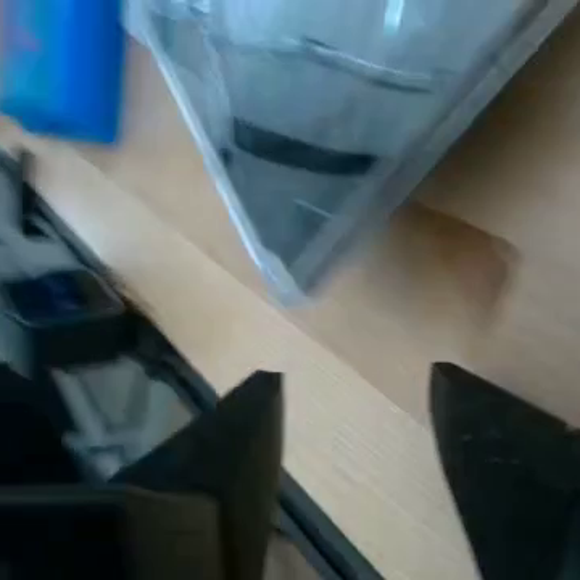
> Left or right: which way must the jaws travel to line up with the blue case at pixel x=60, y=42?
Left
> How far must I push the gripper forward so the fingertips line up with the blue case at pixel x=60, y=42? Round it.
16 centimeters
